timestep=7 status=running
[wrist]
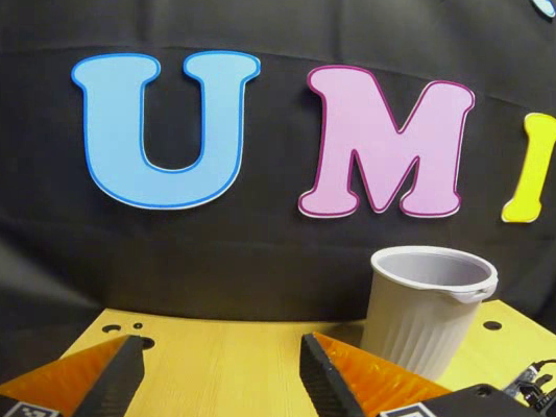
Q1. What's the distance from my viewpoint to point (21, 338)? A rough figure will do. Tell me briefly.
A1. From the lens, point (21, 338) is about 19 inches away.

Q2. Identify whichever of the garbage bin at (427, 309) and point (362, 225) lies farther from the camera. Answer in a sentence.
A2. For the garbage bin at (427, 309) versus point (362, 225), the deeper object is point (362, 225).

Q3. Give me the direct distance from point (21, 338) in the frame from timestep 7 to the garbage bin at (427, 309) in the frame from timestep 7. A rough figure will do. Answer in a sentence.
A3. The segment joining point (21, 338) in the frame from timestep 7 and the garbage bin at (427, 309) in the frame from timestep 7 has a length of 30 inches.

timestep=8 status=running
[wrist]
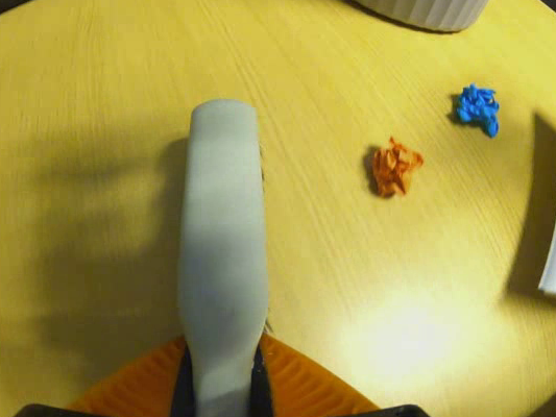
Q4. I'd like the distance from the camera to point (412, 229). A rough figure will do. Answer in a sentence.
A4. As far as I can tell, point (412, 229) is 7 inches from the camera.

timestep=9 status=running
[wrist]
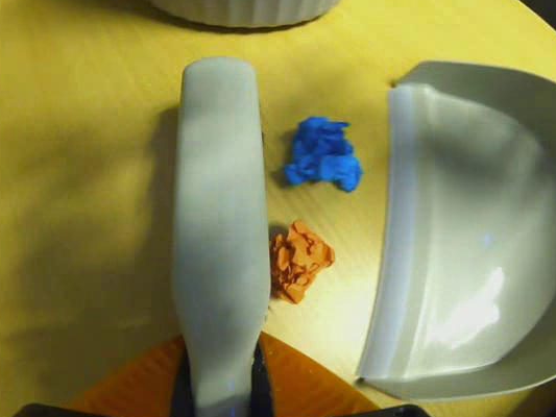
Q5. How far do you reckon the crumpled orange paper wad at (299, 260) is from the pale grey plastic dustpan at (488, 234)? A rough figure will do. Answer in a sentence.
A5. In the real scene, the crumpled orange paper wad at (299, 260) and the pale grey plastic dustpan at (488, 234) are separated by 5 inches, point to point.

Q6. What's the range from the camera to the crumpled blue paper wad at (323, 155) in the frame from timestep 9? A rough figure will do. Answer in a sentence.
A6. The photo places the crumpled blue paper wad at (323, 155) in the frame from timestep 9 at a depth of 7 inches.

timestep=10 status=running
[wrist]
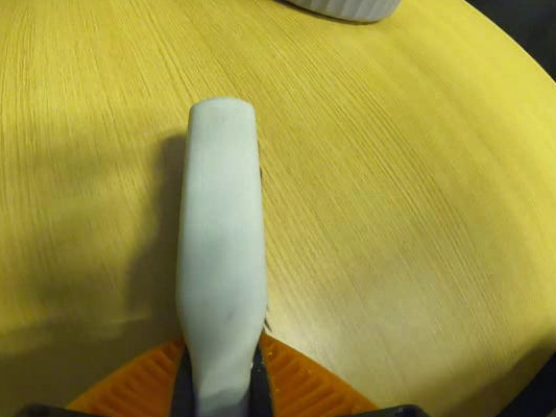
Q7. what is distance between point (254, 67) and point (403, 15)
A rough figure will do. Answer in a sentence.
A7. The vector from point (254, 67) to point (403, 15) has a length of 11 inches.

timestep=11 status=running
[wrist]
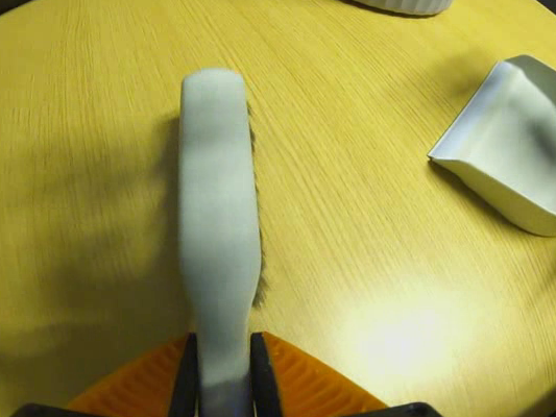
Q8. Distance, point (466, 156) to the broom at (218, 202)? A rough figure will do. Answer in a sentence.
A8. Measured in 3D, the distance from point (466, 156) to the broom at (218, 202) is 8 inches.

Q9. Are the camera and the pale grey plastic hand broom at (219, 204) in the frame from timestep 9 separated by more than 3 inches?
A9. Yes

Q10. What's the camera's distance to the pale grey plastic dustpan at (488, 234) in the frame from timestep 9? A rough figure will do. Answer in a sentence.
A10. The camera sees the pale grey plastic dustpan at (488, 234) in the frame from timestep 9 at a depth of 7 inches.

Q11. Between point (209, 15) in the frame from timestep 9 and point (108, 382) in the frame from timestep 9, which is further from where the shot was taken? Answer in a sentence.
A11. Of the two, point (108, 382) in the frame from timestep 9 and point (209, 15) in the frame from timestep 9, the farther is point (209, 15) in the frame from timestep 9.

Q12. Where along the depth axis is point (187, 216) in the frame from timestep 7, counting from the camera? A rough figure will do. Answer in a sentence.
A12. The depth of point (187, 216) in the frame from timestep 7 is 22 inches.

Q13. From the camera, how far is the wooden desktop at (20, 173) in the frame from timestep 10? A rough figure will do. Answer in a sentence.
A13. The distance between the camera and the wooden desktop at (20, 173) in the frame from timestep 10 comes out to 6 inches.

